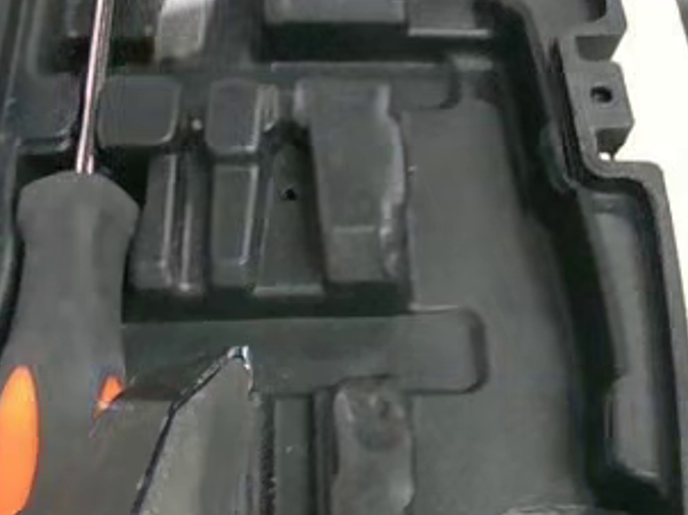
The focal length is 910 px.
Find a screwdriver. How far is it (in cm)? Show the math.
Position in the image: (60, 372)
Endpoints: (19, 211), (132, 229)
Size in the image = √((132 - 19)² + (229 - 211)²) = 114 px
Real size ≈ 2.2 cm
Depth = focal length · real size / size in the image = 910 · 2.2 / 114 = 17.6 cm
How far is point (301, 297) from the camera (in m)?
0.19
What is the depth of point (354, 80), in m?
0.20
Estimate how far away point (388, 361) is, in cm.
19.2
